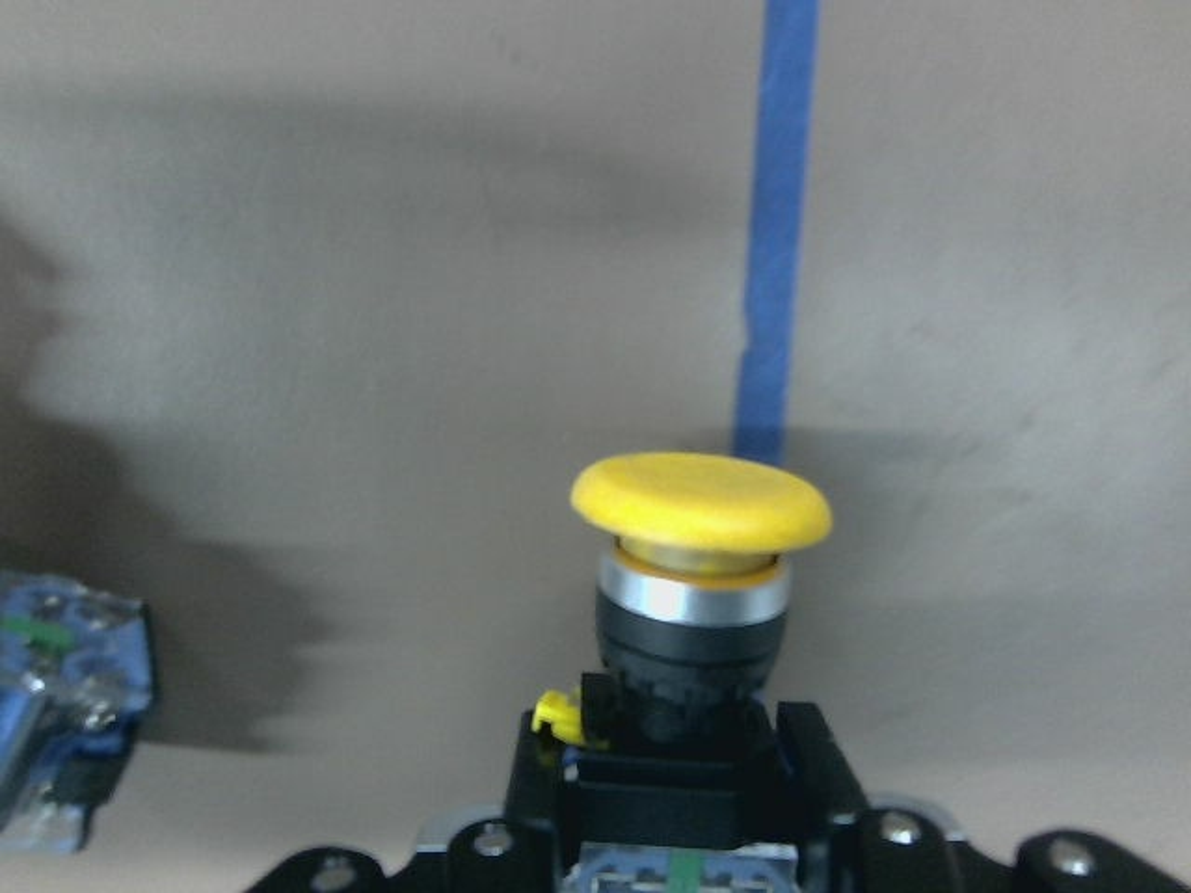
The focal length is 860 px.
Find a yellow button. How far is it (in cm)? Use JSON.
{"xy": [663, 501], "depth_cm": 13.9}
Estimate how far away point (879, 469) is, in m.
0.201
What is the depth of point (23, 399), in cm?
18.2
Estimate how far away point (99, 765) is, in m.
0.172
